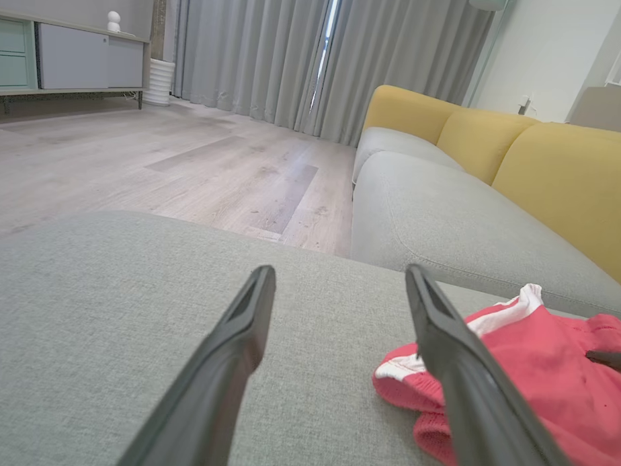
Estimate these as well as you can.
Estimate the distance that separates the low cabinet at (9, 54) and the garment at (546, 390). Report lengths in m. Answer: 2.24
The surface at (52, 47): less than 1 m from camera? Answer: No.
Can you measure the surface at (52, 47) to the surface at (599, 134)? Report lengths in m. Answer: 2.44
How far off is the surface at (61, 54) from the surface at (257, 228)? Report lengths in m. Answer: 1.54
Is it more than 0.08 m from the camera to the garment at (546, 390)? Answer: Yes.
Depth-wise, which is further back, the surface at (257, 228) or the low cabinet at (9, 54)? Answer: low cabinet at (9, 54)
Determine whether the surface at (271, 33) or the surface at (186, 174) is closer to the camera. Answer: surface at (186, 174)
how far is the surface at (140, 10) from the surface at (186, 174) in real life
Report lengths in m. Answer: 1.97
